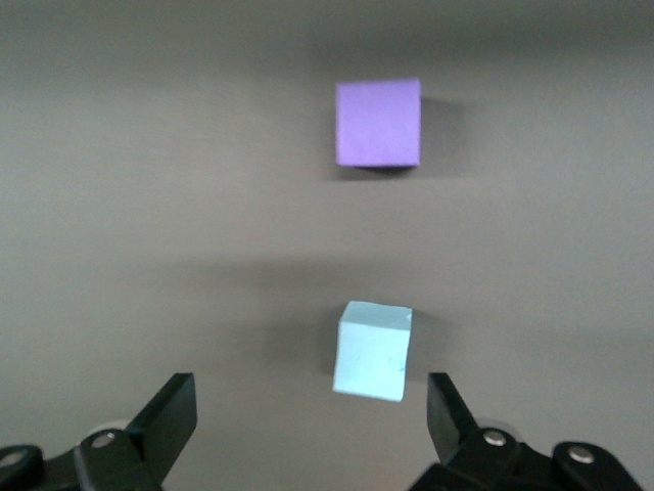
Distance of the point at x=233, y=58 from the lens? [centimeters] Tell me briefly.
The estimated depth of the point at x=233, y=58 from the camera is 36.9 cm.
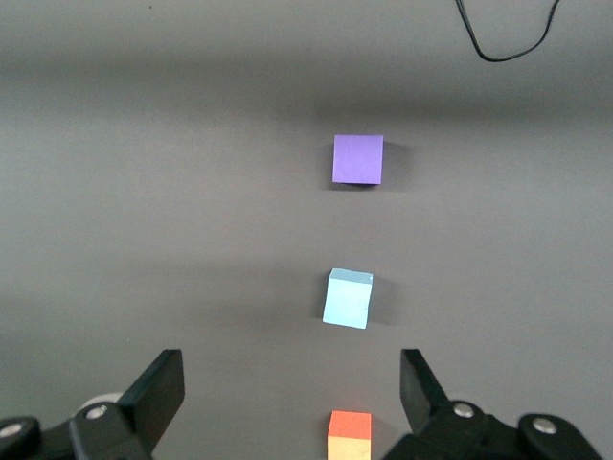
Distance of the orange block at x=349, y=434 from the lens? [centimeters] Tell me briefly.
The estimated depth of the orange block at x=349, y=434 from the camera is 52.6 cm.
